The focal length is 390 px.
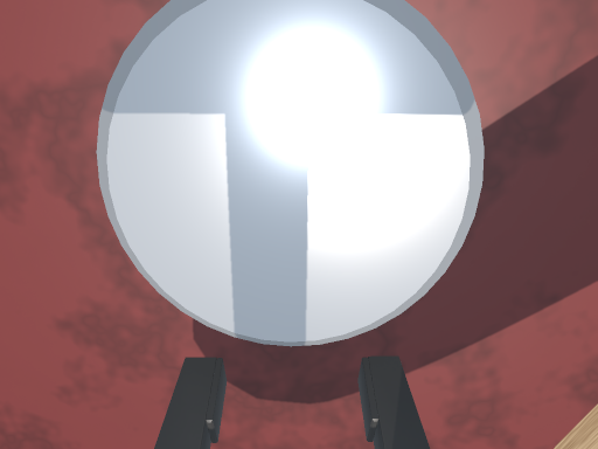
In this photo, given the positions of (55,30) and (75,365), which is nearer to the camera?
(55,30)

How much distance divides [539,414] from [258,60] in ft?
0.828

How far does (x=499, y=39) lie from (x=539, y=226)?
8.7 centimetres

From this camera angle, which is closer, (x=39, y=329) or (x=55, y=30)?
(x=55, y=30)

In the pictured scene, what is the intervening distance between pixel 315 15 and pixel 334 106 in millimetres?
14

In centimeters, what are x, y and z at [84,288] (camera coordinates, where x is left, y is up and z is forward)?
(11.4, -3.4, 20.6)

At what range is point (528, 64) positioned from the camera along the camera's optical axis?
0.533ft

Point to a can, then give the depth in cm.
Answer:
[290,163], 6.9 cm

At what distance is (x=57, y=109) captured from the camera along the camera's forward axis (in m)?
0.176

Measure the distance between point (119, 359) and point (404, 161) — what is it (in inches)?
8.37

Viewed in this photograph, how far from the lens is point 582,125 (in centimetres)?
16.9

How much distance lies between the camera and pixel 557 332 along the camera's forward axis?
8.00 inches

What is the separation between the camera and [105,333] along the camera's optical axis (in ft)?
0.703

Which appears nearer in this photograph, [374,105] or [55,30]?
[374,105]

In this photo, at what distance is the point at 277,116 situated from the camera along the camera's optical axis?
6.7cm

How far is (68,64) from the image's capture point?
0.169 metres

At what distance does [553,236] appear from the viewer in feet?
0.611

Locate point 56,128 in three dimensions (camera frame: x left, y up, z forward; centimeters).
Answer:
(11.2, 4.5, 17.9)
